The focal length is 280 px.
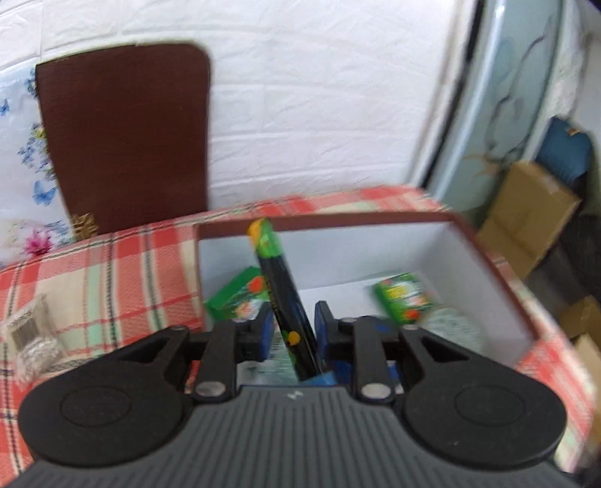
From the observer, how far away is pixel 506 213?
0.93m

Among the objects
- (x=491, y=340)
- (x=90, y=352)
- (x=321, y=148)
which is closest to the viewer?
(x=90, y=352)

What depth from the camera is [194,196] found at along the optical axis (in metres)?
0.37

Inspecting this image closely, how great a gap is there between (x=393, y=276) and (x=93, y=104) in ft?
1.40

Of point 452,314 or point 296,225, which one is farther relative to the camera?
point 452,314

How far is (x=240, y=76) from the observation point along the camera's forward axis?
319 millimetres

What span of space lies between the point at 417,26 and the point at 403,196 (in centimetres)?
34.8

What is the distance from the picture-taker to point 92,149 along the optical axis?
25.6 cm

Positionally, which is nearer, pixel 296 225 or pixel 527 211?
pixel 296 225

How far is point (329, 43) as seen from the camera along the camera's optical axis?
0.34m

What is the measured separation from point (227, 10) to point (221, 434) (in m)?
0.39

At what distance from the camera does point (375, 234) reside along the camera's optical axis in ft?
0.90

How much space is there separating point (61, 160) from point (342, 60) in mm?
422

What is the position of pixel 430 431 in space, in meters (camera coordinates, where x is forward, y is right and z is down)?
(0.043, 0.029, 0.040)

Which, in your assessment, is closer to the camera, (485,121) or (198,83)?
(198,83)

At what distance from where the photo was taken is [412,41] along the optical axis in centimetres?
38.5

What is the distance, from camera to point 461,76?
48.3 centimetres

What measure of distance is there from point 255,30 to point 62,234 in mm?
377

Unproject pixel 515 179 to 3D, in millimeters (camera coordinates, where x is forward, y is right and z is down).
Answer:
(855, 916, -264)

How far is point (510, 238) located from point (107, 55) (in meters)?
1.38

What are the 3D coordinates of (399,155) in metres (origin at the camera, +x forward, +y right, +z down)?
(0.574, 0.239, -0.198)

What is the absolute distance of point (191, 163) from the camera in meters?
0.34

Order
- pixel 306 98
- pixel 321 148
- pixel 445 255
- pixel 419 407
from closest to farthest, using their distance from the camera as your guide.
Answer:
pixel 419 407 < pixel 445 255 < pixel 306 98 < pixel 321 148
